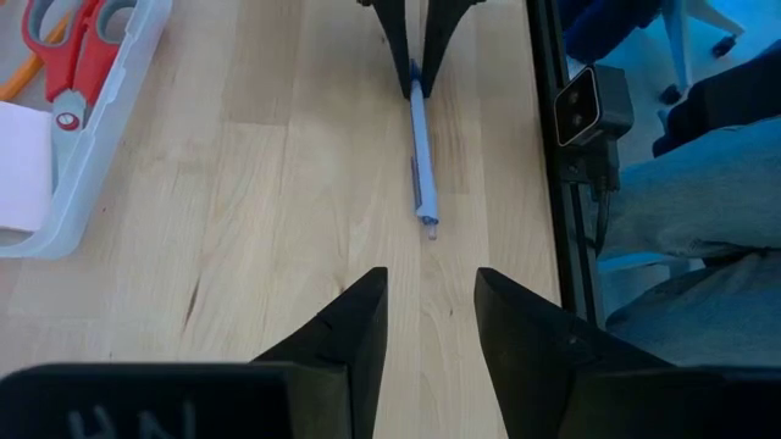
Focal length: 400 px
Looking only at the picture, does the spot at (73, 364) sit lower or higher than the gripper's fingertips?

lower

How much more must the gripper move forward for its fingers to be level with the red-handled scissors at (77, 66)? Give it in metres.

0.178 m

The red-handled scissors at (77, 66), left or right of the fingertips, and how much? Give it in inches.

8.6 in left

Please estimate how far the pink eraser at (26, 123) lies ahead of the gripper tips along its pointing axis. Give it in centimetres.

14.9 cm

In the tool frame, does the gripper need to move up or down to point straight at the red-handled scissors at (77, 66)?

up

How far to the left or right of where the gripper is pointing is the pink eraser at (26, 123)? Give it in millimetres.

236 mm left

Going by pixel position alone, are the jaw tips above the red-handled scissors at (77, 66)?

no

